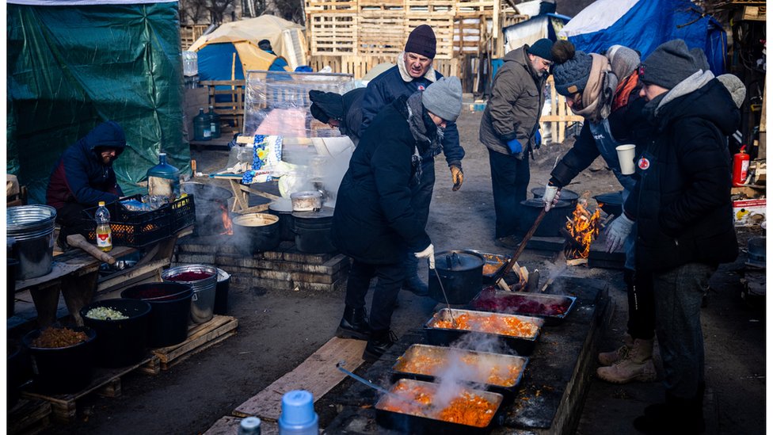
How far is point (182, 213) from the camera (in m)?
6.711
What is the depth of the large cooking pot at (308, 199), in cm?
753.5
